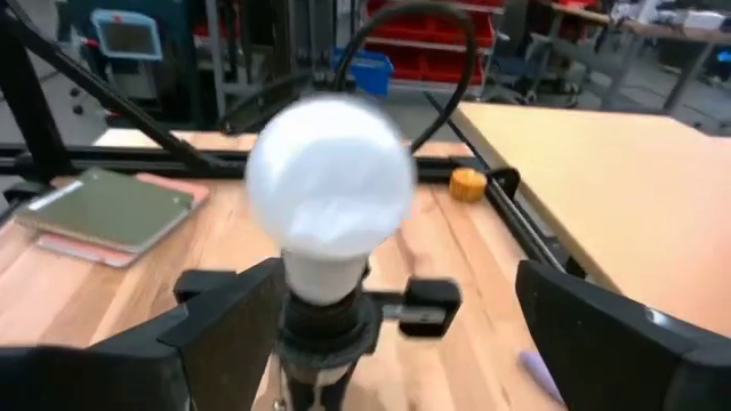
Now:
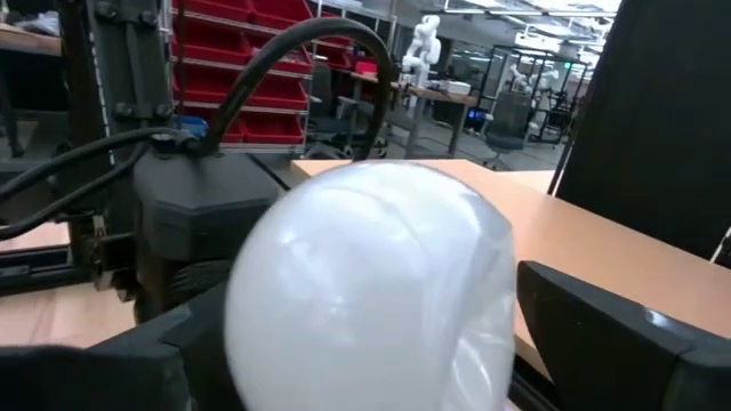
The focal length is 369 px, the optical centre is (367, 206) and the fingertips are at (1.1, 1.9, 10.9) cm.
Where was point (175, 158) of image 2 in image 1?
[323, 93]
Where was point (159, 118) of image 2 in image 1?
[324, 60]
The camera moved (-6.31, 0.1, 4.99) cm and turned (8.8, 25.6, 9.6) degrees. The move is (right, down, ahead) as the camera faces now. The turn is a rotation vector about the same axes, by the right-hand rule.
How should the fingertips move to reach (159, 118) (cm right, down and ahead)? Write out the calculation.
Same point in image 1: (324, 60)
Lens distortion: small
Without the rotation = (324, 60) rotated by (-8.8, -25.6, -9.6) degrees = (118, 128)
Disparity in x = 118 - 159 = -41 px
Pixels from centre = 118 - 367 = -249 px
Depth = (focal length * move right - pixels from centre * move ahead) / disparity = (369 * (-6.31) - (-249) * 4.99) / (-41) = (-2328.39 - (-1242.51)) / (-41) = -1085.88 / (-41) = 26.5 cm
Right of the camera: about -15.1 cm
Down from the camera: about -6.4 cm
From the fingertips = (right, down, depth) - fingertips = (-15.1, -6.4, 26.5) - (1.1, 1.9, 10.9) = (-16.2, -8.3, 15.6) cm
Between the fingers? no
